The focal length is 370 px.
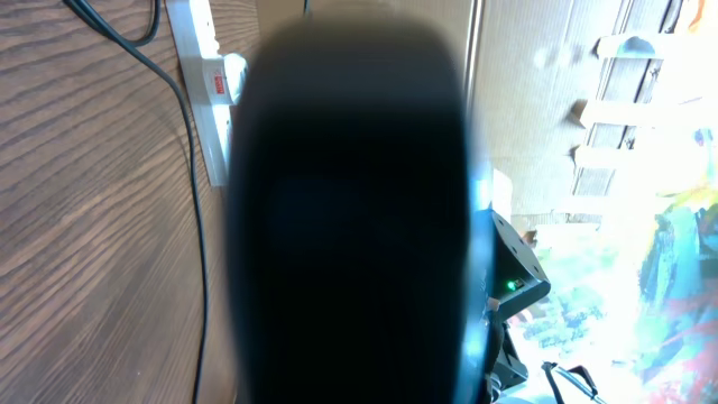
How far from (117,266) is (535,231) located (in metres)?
1.012

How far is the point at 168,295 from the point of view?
331 millimetres

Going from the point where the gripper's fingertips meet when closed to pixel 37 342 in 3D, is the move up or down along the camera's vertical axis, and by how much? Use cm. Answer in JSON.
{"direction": "down", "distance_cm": 4.1}

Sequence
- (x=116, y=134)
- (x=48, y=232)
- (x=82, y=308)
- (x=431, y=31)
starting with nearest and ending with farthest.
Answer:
(x=48, y=232) < (x=82, y=308) < (x=116, y=134) < (x=431, y=31)

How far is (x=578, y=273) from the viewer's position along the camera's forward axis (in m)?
1.102

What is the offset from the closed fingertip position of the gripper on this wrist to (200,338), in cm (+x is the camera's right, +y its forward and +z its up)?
(-17.2, 29.7, -11.3)

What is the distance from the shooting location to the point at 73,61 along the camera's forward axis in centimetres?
22.5

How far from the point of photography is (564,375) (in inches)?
14.80

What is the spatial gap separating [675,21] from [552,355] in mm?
1056

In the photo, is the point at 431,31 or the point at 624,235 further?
the point at 624,235

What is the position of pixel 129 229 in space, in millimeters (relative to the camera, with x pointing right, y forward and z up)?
(-175, 276, -20)

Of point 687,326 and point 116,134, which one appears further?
point 687,326

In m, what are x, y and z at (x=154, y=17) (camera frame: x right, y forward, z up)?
(-0.181, 0.319, 0.164)

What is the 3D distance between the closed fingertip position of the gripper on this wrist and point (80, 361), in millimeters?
222

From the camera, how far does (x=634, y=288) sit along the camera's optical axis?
3.732ft

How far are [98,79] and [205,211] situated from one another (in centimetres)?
19.6

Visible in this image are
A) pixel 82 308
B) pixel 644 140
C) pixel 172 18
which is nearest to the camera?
pixel 82 308

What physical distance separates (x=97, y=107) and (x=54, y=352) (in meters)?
0.155

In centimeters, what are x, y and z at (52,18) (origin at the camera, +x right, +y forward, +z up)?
(-17.9, 21.1, 10.8)

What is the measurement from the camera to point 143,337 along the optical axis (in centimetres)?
28.7

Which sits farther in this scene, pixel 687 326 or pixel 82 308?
pixel 687 326

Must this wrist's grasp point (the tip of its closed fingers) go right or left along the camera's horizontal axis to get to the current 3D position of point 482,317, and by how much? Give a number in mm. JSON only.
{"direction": "right", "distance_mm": 89}

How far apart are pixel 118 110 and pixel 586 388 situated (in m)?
0.526

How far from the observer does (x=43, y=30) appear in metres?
0.204

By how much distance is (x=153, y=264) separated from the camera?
0.307m

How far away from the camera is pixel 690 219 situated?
3.360 feet

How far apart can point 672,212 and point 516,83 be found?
0.635m
